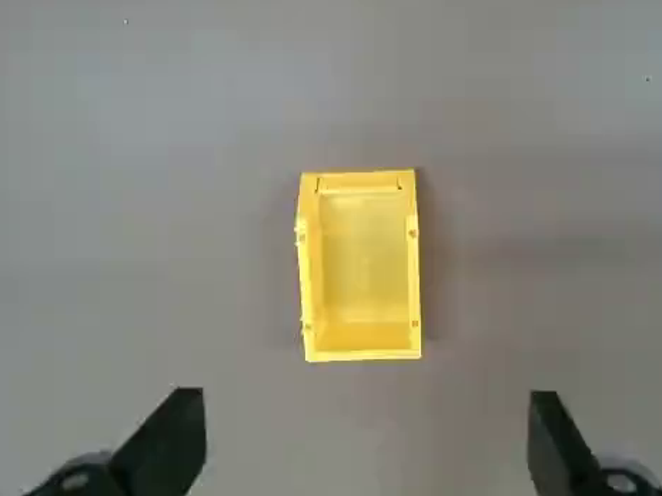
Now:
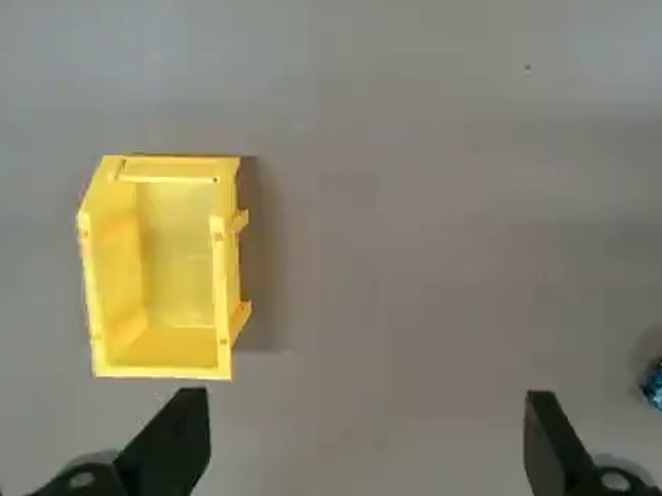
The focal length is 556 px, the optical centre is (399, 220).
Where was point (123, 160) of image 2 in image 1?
[318, 177]
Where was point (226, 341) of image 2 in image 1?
[417, 323]
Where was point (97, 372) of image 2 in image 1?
[308, 358]
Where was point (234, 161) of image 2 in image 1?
[411, 173]
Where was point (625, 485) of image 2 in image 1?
on the gripper
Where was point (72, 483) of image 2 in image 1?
on the gripper
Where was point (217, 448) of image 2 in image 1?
[386, 432]
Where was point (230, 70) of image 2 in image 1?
[402, 98]
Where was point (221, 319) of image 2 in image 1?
[414, 304]
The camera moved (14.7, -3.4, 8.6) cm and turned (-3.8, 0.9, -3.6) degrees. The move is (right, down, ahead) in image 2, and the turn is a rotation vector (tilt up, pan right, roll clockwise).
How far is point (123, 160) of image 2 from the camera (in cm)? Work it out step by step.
In image 1: (318, 177)
Lens distortion: small
Corrected for the turn = (318, 177) rotated by (3.8, -0.9, 3.6) degrees = (312, 134)
Shift in x = 312 - 123 = 189 px
Pixels from centre = 312 - 399 = -87 px
Depth = (focal length · move right - pixels from centre · move ahead) / shift = (556 · 14.7 - (-87) · 8.6) / 189 = (8173.2 - (-748.2)) / 189 = 8921.4 / 189 = 47.2 cm
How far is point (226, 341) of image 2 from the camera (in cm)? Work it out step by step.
In image 1: (417, 323)
Lens distortion: small
Corrected for the turn = (417, 323) rotated by (3.8, -0.9, 3.6) degrees = (403, 286)
Shift in x = 403 - 226 = 177 px
Pixels from centre = 403 - 399 = 4 px
Depth = (focal length · move right - pixels from centre · move ahead) / shift = (556 · 14.7 - 4 · 8.6) / 177 = (8173.2 - 34.4) / 177 = 8138.8 / 177 = 46.0 cm
